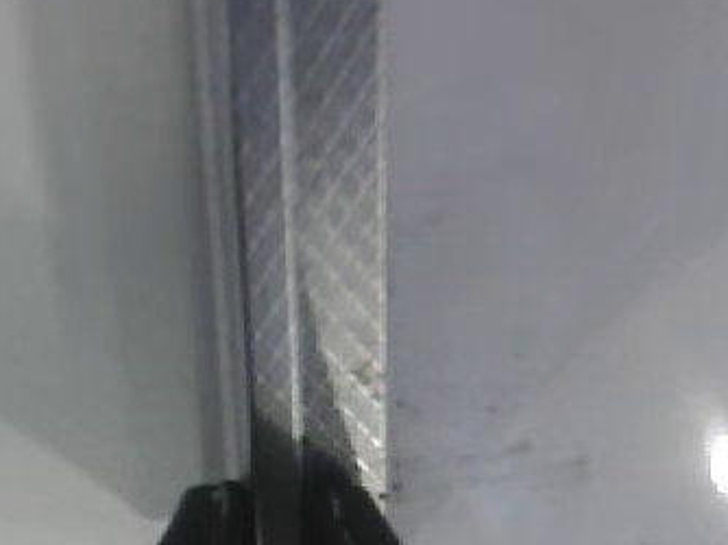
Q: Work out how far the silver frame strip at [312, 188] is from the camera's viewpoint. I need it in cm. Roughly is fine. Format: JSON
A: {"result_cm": 11}
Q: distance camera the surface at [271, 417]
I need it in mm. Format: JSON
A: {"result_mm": 115}
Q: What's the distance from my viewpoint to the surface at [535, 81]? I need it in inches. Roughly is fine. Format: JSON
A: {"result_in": 4}
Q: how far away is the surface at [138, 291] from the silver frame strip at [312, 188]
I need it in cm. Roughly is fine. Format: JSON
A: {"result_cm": 2}
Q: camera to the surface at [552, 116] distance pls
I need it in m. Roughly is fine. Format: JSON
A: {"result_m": 0.12}
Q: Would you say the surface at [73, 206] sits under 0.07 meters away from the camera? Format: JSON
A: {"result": false}
